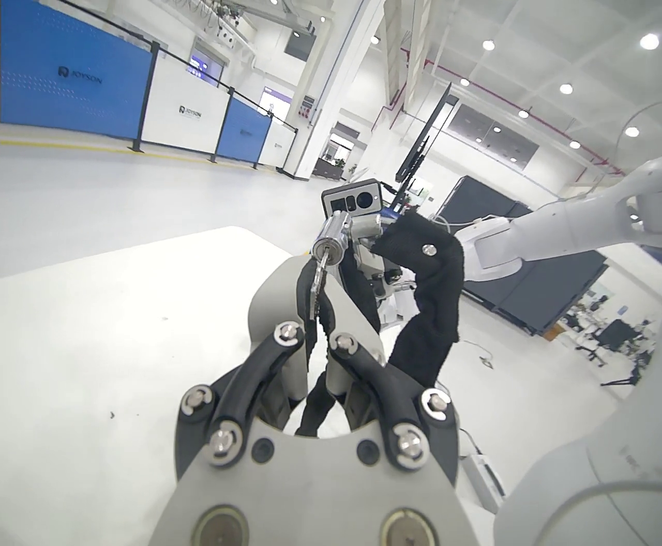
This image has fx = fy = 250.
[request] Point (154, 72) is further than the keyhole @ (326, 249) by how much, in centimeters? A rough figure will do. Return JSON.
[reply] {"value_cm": 239}
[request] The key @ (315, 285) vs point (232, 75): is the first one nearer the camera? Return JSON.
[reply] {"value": true}
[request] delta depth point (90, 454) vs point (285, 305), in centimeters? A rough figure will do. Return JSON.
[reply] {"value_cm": 9}
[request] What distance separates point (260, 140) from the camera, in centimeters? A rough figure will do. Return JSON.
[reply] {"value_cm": 477}
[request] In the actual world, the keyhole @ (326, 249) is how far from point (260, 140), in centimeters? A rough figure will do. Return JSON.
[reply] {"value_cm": 544}
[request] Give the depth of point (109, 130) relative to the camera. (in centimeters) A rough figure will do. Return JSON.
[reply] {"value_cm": 243}
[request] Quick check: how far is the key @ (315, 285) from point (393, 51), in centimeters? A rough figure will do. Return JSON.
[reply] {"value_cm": 704}
